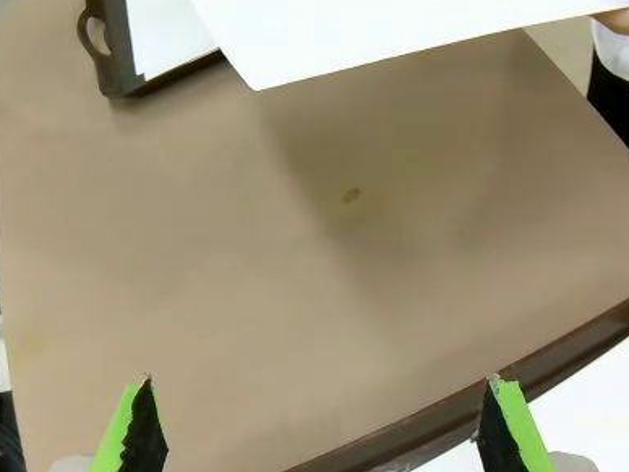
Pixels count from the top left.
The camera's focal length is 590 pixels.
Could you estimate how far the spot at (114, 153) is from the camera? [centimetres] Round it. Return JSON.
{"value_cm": 52}
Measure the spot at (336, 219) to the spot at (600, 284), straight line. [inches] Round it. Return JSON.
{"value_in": 8}
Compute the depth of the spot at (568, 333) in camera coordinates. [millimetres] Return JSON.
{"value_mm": 351}
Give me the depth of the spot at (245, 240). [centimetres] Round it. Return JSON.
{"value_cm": 45}
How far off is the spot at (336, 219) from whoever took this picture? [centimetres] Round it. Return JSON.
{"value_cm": 44}
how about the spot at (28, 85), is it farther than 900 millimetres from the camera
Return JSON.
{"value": false}
